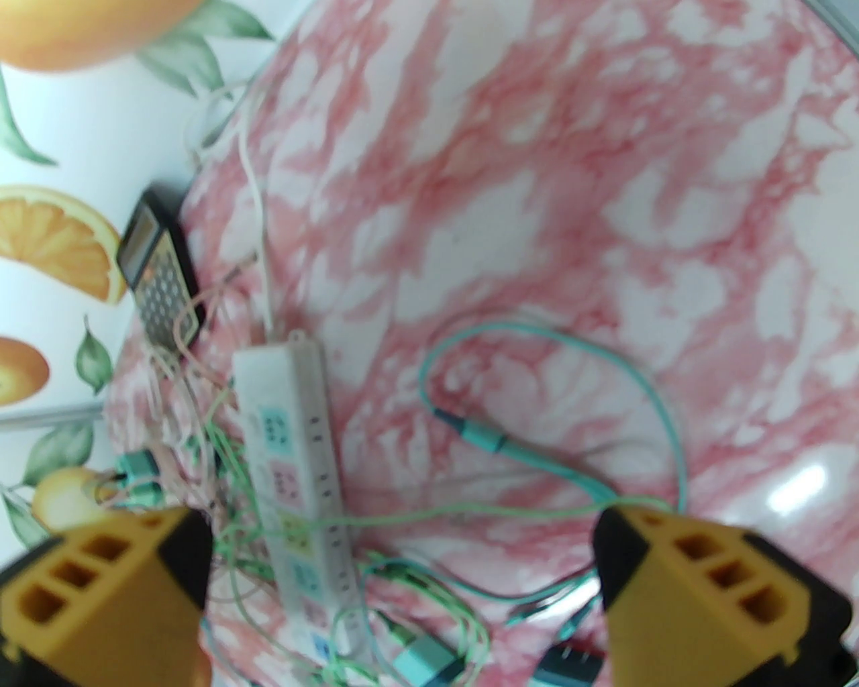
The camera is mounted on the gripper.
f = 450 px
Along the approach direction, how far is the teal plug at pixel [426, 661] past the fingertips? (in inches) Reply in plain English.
The axial distance from the jaws to the teal plug at pixel [426, 661] is 2.0 in.
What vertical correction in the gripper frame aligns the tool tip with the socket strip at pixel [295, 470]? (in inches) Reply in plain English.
The up/down move of the end effector in its own frame that lines it up with the socket strip at pixel [295, 470] is 5.6 in down.
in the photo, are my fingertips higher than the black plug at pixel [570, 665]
Yes.
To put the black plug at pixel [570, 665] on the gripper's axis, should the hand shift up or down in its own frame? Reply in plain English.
In the end effector's frame, the vertical direction toward the black plug at pixel [570, 665] is down.
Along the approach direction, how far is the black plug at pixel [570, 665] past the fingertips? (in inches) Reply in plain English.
The axial distance from the jaws to the black plug at pixel [570, 665] is 0.7 in.
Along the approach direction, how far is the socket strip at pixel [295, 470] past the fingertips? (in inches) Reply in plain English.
The axial distance from the jaws to the socket strip at pixel [295, 470] is 6.3 in.
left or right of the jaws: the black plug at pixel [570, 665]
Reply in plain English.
The black plug at pixel [570, 665] lies to the gripper's right.
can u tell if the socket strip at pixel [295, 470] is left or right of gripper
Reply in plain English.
From the hand's current position, the socket strip at pixel [295, 470] is to the left.
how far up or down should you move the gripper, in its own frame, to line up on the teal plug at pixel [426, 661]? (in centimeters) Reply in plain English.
The up/down move of the end effector in its own frame that lines it up with the teal plug at pixel [426, 661] is 23.8 cm down.
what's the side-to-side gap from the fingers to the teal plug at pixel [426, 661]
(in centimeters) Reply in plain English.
The lateral shift required before the jaws line up with the teal plug at pixel [426, 661] is 1.4 cm to the right.
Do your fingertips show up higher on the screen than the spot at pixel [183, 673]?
Yes.
